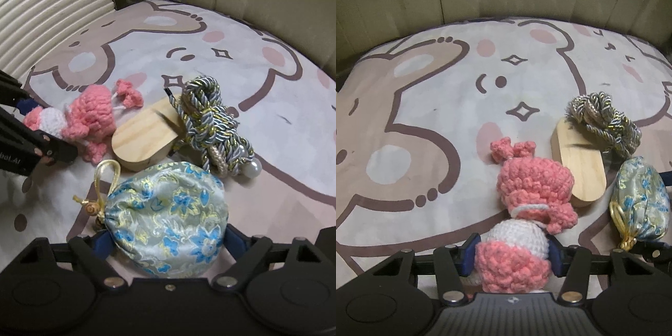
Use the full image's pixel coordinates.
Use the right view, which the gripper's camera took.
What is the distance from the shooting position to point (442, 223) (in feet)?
0.58

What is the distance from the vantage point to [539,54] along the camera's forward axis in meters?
0.27

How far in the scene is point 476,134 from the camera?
21.2 cm

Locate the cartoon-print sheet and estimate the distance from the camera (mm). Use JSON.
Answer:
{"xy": [418, 107], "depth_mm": 227}

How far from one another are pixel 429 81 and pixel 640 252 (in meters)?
0.31

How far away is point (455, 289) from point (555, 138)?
163 mm

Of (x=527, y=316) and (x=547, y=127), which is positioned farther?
(x=547, y=127)

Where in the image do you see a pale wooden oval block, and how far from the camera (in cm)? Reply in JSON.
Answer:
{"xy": [580, 166], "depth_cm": 17.2}

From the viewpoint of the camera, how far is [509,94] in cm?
23.5

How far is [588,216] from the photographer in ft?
0.59

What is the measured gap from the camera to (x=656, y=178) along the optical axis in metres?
0.17

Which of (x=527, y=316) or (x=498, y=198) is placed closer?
(x=527, y=316)

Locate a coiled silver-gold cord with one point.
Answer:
[605, 120]

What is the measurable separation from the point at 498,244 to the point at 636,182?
137mm

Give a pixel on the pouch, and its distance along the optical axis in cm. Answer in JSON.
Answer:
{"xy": [640, 196], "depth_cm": 14.8}

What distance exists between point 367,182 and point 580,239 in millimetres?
235

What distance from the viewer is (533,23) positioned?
1.003 ft

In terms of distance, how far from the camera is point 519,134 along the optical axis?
213 mm

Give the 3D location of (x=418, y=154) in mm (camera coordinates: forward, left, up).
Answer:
(203, 92, 17)

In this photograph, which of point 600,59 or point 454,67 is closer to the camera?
point 454,67

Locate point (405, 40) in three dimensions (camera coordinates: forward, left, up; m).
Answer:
(0.287, 0.182, 0.244)
